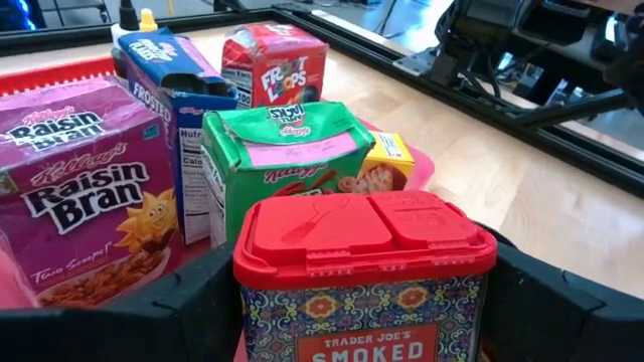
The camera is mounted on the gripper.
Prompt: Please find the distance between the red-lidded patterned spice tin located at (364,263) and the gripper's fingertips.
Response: about 3.8 cm

